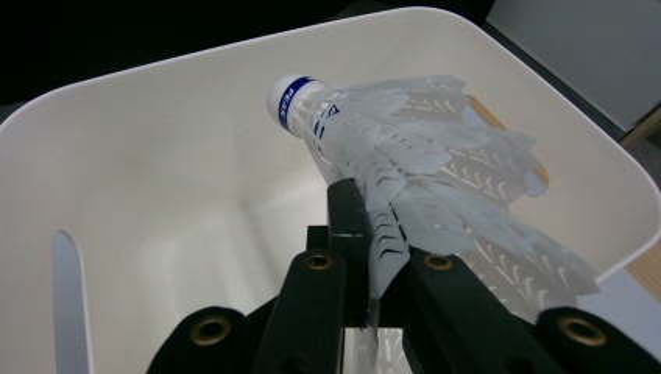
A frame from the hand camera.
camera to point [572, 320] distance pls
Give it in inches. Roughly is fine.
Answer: 2 inches
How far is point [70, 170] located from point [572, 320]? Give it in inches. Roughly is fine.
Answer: 9 inches
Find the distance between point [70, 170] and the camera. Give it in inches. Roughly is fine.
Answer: 7 inches
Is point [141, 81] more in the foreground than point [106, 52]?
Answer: Yes
